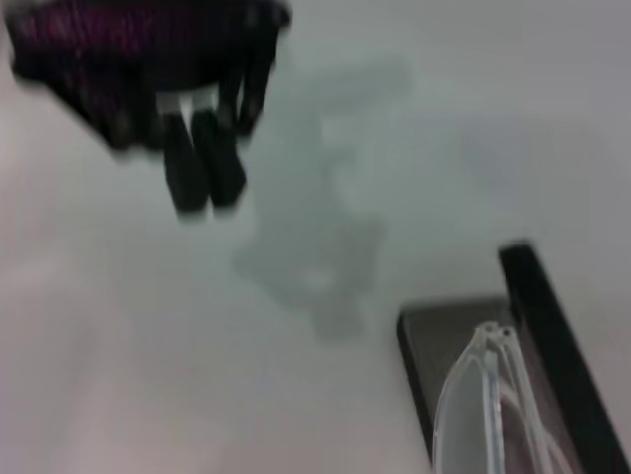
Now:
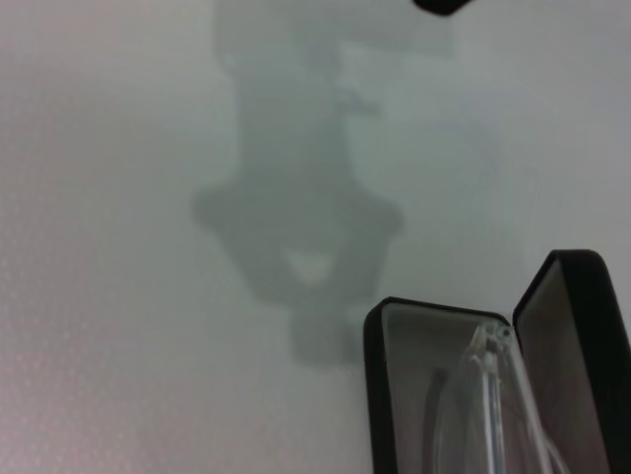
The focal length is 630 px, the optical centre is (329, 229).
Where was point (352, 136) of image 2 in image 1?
[365, 207]
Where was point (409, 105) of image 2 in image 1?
[407, 167]
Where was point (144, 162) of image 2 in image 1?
[225, 275]
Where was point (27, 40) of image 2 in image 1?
[137, 220]
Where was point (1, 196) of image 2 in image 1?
[146, 325]
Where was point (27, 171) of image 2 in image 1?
[157, 305]
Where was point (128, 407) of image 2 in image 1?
[249, 435]
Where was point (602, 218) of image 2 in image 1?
[595, 202]
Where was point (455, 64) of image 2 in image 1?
[440, 119]
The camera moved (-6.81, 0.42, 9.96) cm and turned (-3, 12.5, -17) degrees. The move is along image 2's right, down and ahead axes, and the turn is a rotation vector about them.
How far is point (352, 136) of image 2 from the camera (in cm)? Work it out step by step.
Match in image 1: (365, 207)
Lens distortion: small
Without the rotation = (365, 207) rotated by (3, -12.5, 17) degrees = (238, 165)
Shift in x = 238 - 352 = -114 px
Pixels from centre = 238 - 329 = -91 px
Depth = (focal length * move right - pixels from centre * move ahead) / shift = (630 * (-6.81) - (-91) * 9.96) / (-114) = (-4290.3 - (-906.36)) / (-114) = -3383.94 / (-114) = 29.7 cm
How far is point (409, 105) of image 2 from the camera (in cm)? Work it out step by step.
Match in image 1: (407, 167)
Lens distortion: small
Without the rotation = (407, 167) rotated by (3, -12.5, 17) degrees = (291, 140)
Shift in x = 291 - 409 = -118 px
Pixels from centre = 291 - 329 = -38 px
Depth = (focal length * move right - pixels from centre * move ahead) / shift = (630 * (-6.81) - (-38) * 9.96) / (-118) = (-4290.3 - (-378.48)) / (-118) = -3911.82 / (-118) = 33.2 cm
